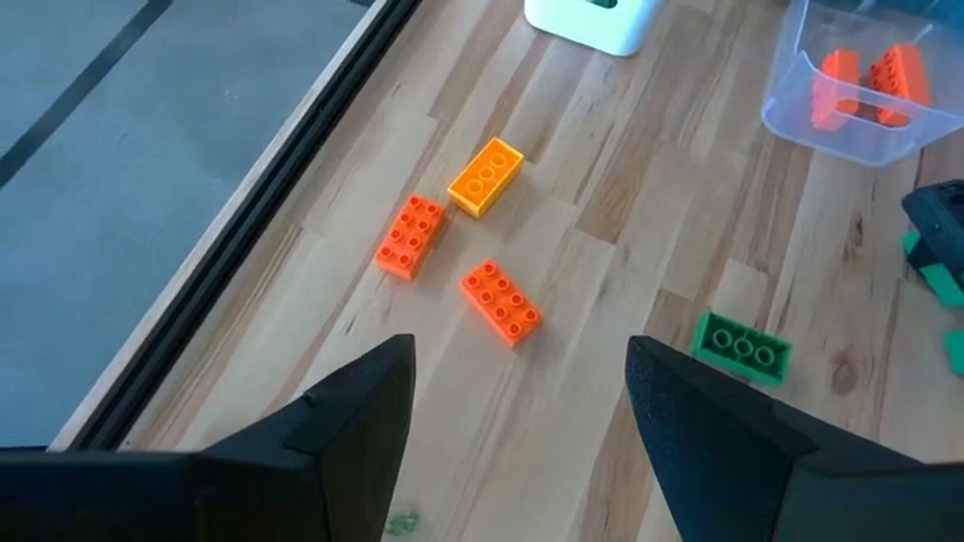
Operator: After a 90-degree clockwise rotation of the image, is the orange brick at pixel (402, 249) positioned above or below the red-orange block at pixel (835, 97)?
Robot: Above.
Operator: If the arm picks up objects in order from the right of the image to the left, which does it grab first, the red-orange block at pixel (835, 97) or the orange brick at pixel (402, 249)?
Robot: The red-orange block.
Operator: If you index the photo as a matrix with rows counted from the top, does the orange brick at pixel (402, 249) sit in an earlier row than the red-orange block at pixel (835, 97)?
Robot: No.
